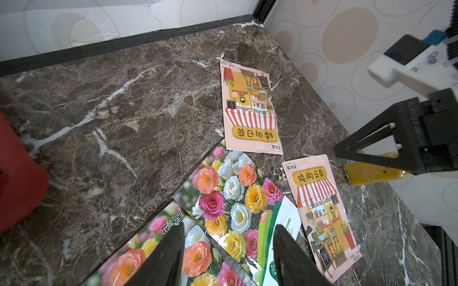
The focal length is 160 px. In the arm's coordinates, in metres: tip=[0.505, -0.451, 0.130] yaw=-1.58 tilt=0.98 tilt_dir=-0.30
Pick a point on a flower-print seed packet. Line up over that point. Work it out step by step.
Flower-print seed packet: at (228, 195)
Spot straight below the gripper: (190, 230)
Error right in the image ~ 0.047 m
Error up in the image ~ 0.039 m
Image right, in the arm's axes = (cos(yaw), sin(yaw)) = (cos(-1.58), sin(-1.58)) = (-0.009, -1.000)
Image up, in the arm's axes = (-sin(yaw), cos(yaw)) = (1.000, -0.009)
Move = error right * image right + error up * image up = 0.047 * (-0.009, -1.000) + 0.039 * (1.000, -0.009) = (0.039, -0.047) m
Goal = tip + move = (0.505, -0.451) + (0.039, -0.047) = (0.544, -0.498) m
Distance to move = sqrt(0.039**2 + (-0.047)**2) = 0.061 m
Already lined up (within 0.02 m)? 0.061 >= 0.02, so no
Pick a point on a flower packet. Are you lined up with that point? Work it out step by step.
Flower packet: at (309, 173)
Spot straight below the gripper: (190, 230)
Error right in the image ~ 0.207 m
Error up in the image ~ 0.085 m
Image right, in the arm's axes = (cos(yaw), sin(yaw)) = (cos(-1.58), sin(-1.58)) = (-0.009, -1.000)
Image up, in the arm's axes = (-sin(yaw), cos(yaw)) = (1.000, -0.009)
Move = error right * image right + error up * image up = 0.207 * (-0.009, -1.000) + 0.085 * (1.000, -0.009) = (0.083, -0.208) m
Goal = tip + move = (0.505, -0.451) + (0.083, -0.208) = (0.588, -0.659) m
Distance to move = sqrt(0.083**2 + (-0.208)**2) = 0.224 m
Lined up (within 0.02 m)? 0.224 >= 0.02, so no
